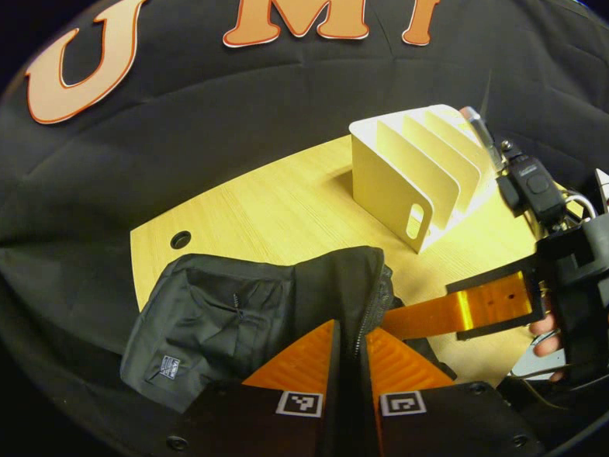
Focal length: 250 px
farther one between the surface at (162, 76) and the surface at (224, 235): The surface at (224, 235)
sensor-to-surface at (170, 158) distance: 49.3 cm
the surface at (222, 300) z-depth: 32.7 cm
viewer distance to the surface at (305, 70): 48.2 cm
deeper object, the surface at (480, 360) vs the surface at (347, 53): The surface at (347, 53)
d(the surface at (305, 70), the surface at (347, 53)): 13.3 cm
real distance the surface at (170, 158) to the surface at (222, 300): 39.0 cm
